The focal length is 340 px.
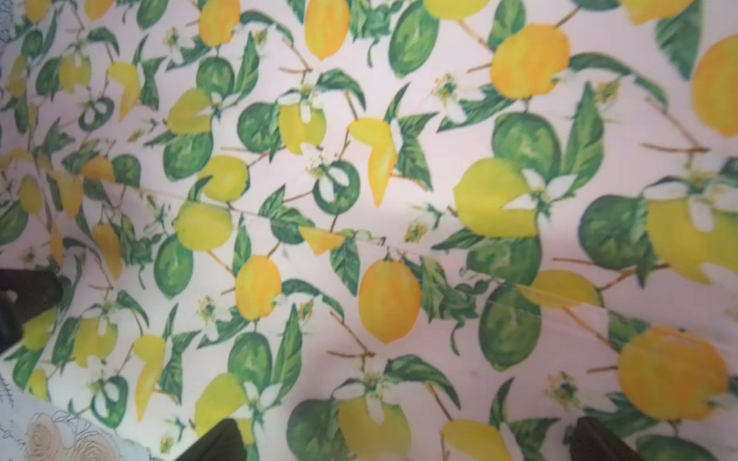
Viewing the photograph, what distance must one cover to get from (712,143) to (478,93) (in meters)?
0.07

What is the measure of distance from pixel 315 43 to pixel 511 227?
10.4 cm

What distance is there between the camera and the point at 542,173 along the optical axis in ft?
0.34

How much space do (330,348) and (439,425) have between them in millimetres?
46

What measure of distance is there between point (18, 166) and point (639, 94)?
30.5 cm

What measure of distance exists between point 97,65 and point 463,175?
8.03 inches

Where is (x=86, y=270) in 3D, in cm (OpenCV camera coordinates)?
(-13.7, 1.9, 18.6)

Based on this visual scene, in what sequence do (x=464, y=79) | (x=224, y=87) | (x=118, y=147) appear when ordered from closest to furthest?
(x=464, y=79)
(x=224, y=87)
(x=118, y=147)

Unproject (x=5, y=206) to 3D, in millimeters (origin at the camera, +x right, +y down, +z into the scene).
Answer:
(-205, -12, 222)

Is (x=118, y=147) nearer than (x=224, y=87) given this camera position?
No

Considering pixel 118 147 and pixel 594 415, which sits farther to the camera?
pixel 118 147

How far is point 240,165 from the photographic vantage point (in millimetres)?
154

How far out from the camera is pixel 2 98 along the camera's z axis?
9.32 inches

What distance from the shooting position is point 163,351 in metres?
0.16

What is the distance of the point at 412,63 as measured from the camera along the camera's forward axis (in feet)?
0.41

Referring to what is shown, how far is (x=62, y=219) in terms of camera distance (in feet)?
0.65

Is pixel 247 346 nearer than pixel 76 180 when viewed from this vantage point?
Yes

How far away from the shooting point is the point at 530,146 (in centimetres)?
10.6

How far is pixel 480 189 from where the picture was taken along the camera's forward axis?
111mm

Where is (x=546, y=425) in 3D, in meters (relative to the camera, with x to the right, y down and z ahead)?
(0.054, 0.056, 0.097)

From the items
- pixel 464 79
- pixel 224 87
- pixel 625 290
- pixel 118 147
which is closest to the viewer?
pixel 625 290

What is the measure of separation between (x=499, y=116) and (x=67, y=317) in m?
0.22

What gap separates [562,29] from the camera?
10.5 cm
